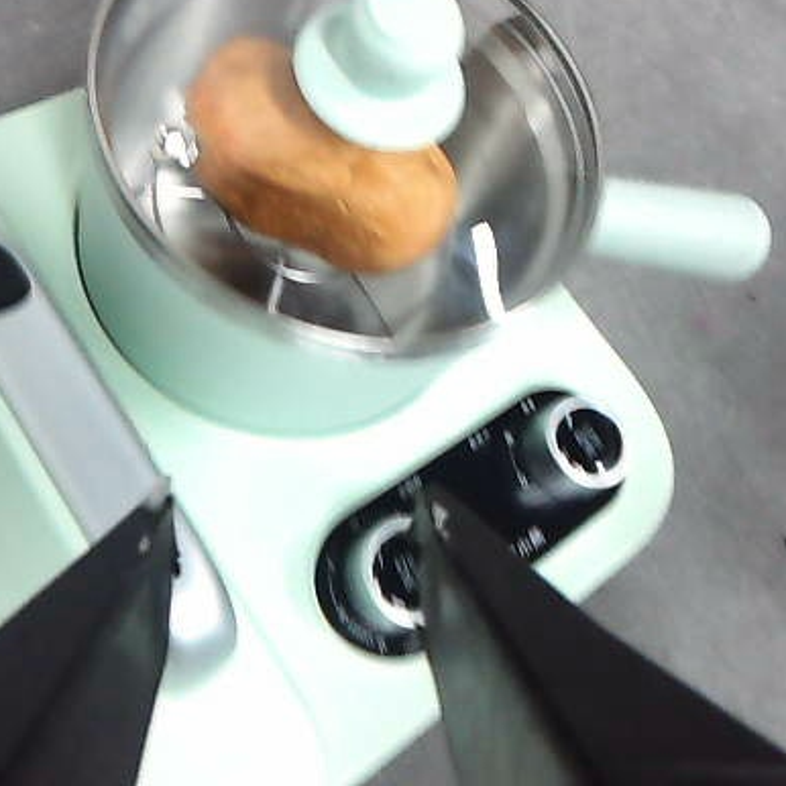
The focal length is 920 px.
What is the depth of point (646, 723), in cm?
7.1
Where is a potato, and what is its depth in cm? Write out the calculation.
Pixel: (361, 206)
Opposite edges: (192, 87), (435, 248)
Apparent span = sqrt((435 - 192)**2 + (248 - 87)**2) = 291 px
True span ~ 9.0 cm
Distance from the camera = focal length * true span / apparent span = 920 * 9.0 / 291 = 28.5 cm
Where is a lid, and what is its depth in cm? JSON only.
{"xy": [416, 47], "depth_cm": 23.9}
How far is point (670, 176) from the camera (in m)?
0.49
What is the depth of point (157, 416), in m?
0.31
